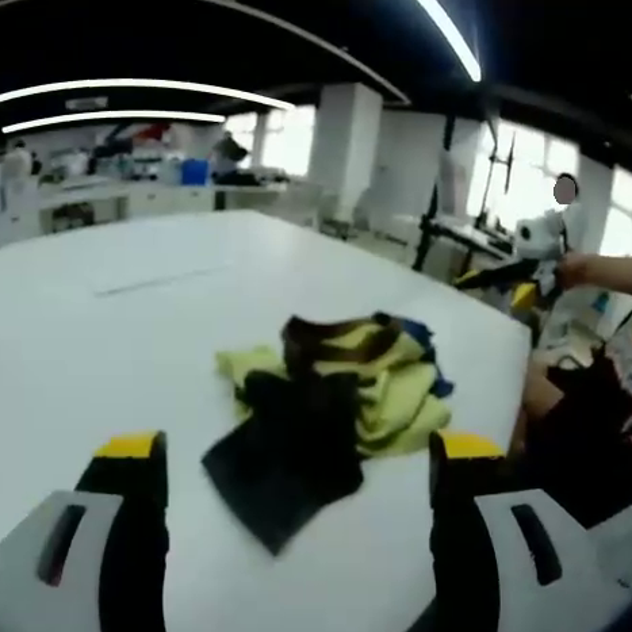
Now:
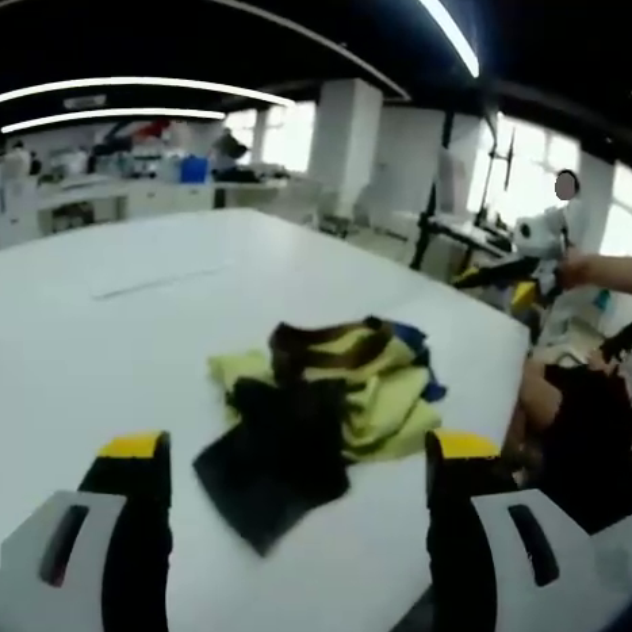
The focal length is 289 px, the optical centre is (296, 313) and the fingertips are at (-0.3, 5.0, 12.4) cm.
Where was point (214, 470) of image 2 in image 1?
[224, 464]
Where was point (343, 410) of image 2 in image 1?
[355, 404]
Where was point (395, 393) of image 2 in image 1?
[405, 387]
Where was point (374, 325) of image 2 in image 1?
[382, 321]
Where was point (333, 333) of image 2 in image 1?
[341, 328]
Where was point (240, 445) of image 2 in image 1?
[251, 438]
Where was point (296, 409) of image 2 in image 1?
[308, 402]
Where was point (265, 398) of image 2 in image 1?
[278, 391]
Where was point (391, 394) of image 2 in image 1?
[401, 389]
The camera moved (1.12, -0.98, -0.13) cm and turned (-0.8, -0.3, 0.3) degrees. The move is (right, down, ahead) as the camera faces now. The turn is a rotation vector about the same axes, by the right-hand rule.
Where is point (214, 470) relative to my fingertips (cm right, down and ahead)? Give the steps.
In image 1: (224, 464)
Lens distortion: too large to triangulate
Depth ~ 19.9 cm
Right of the camera ~ -6.5 cm
Down from the camera ~ 12.5 cm
Offset = (right, down, depth) - fingertips = (-6.5, 12.5, 19.9) - (-0.3, 5.0, 12.4) = (-6.2, 7.5, 7.5) cm
Between the fingers? no
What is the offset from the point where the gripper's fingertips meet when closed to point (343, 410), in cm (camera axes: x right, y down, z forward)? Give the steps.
In image 1: (355, 404)
Lens distortion: small
Corrected for the turn = (355, 404) rotated by (0.8, 0.3, -0.3) degrees = (357, 399)
Shift in x = 357 - 343 = 14 px
Pixels from centre = 357 - 296 = 61 px
Depth = (focal length * move right - pixels from centre * move ahead) / shift = (289 * 1.12 - 61 * (-0.13)) / 14 = (323.68 - (-7.93)) / 14 = 331.61 / 14 = 23.7 cm
Right of the camera ~ 4.0 cm
Down from the camera ~ 8.4 cm
Offset = (right, down, depth) - fingertips = (4.0, 8.4, 23.7) - (-0.3, 5.0, 12.4) = (4.3, 3.4, 11.3) cm
Between the fingers? no
